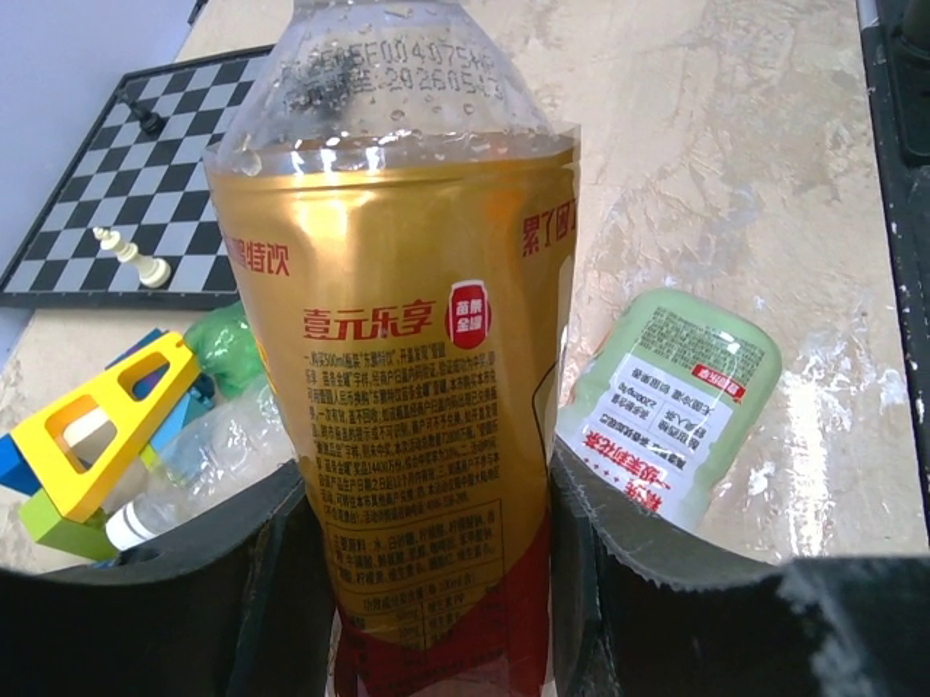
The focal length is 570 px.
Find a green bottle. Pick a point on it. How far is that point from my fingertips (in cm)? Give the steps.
Where the fingertips would meet: pixel (442, 446), depth ≈ 14.8 cm
Green bottle: pixel (670, 398), depth ≈ 25.0 cm
Forward = object depth − fingertip depth = 25.0 − 14.8 = 10.2 cm
Right of the fingertips ≈ 9.5 cm
Down from the fingertips ≈ -0.4 cm
Total distance = √(forward² + right² + down²) = √(10.2² + 9.5² + (-0.4)²) = 13.9 cm
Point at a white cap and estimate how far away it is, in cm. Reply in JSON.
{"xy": [127, 533], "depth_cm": 34.4}
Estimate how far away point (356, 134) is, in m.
0.075
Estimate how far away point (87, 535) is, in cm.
35.7
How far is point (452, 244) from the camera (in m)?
0.077
